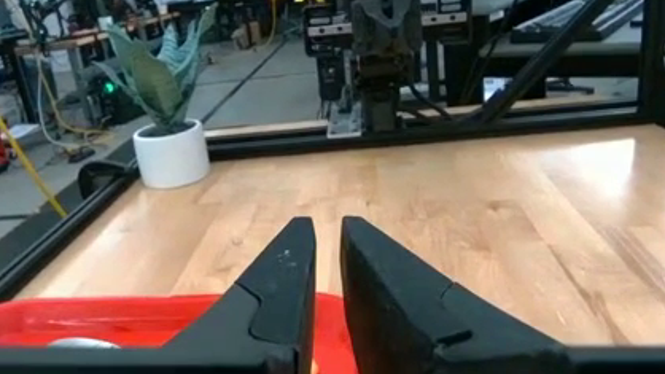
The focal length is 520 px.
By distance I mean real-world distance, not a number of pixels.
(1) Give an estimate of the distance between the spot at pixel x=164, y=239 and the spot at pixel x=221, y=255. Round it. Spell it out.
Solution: nine centimetres
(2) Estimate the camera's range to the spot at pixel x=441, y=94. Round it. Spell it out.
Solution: one hundred three centimetres
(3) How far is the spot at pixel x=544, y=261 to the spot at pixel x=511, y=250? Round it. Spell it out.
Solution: three centimetres
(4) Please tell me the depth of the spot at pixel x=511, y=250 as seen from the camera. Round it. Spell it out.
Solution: forty-eight centimetres
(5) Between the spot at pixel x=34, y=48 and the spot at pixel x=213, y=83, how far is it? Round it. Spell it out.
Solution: one hundred sixty centimetres
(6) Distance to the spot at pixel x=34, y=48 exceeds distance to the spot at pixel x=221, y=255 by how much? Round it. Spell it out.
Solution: three hundred seventeen centimetres
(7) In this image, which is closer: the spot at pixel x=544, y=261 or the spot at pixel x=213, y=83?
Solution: the spot at pixel x=544, y=261
